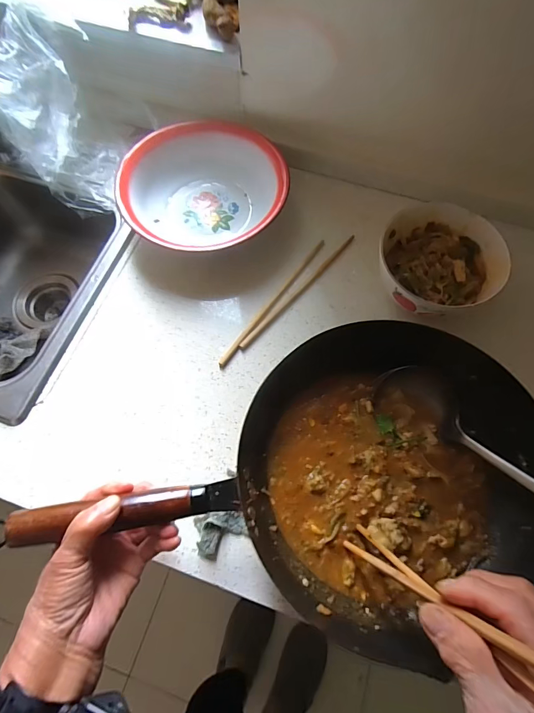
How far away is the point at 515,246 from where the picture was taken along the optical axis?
0.522m

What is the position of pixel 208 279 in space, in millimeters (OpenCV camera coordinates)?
(-82, -109, 555)

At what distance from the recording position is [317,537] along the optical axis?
0.394m

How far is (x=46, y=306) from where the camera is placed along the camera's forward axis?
742 mm

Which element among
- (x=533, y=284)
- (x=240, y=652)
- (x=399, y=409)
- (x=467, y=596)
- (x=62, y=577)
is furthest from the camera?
(x=240, y=652)

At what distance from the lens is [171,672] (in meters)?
1.094

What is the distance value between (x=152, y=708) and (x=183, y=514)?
42.60 inches

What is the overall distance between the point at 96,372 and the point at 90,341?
44 mm

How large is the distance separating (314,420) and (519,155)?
505 millimetres

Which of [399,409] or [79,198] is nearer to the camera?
[399,409]

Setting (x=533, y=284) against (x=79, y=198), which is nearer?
(x=533, y=284)

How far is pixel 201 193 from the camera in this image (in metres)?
0.594

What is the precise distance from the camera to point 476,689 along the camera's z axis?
8.69 inches

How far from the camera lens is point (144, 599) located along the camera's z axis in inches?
42.95

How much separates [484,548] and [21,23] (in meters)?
0.781

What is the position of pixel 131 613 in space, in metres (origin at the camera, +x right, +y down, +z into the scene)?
(-0.371, 0.701, 1.074)

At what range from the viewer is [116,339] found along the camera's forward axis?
1.694 feet

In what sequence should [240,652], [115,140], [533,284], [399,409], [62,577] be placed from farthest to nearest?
[240,652] → [115,140] → [533,284] → [399,409] → [62,577]

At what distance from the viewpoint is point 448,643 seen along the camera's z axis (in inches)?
9.37

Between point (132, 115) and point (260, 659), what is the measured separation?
1.244 meters

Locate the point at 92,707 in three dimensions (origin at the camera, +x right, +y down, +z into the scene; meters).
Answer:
(-0.118, 0.236, 0.265)

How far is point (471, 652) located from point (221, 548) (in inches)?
10.05

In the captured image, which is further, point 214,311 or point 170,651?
point 170,651
